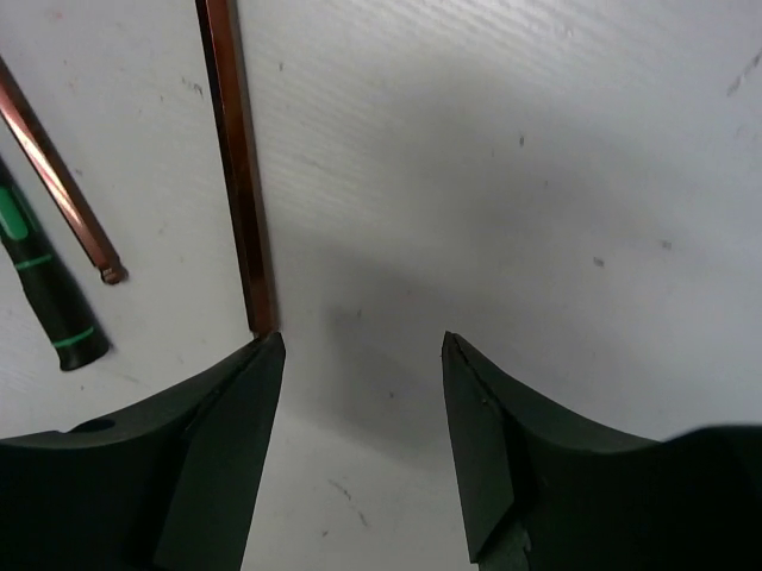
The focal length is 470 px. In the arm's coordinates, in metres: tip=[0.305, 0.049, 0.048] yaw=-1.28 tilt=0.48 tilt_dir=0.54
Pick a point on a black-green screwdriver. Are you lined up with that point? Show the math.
Black-green screwdriver: pixel (54, 296)
Going straight down, the gripper lands at: (377, 296)
Offset right in the image ≈ -0.132 m
Offset up in the image ≈ -0.003 m
Image right, in the arm's axes = (cos(yaw), sin(yaw)) = (cos(-1.28), sin(-1.28)) = (0.287, -0.958)
Image up, in the arm's axes = (-sin(yaw), cos(yaw)) = (0.958, 0.287)
Move = offset right × image right + offset up × image up = -0.132 × (0.287, -0.958) + (-0.003) × (0.958, 0.287) = (-0.041, 0.126) m
New position = tip + move = (0.305, 0.049) + (-0.041, 0.126) = (0.264, 0.175) m
Length of the move = √((-0.041)² + 0.126²) = 0.133 m
Lined up (within 0.02 m)? 0.133 ≥ 0.02, so no
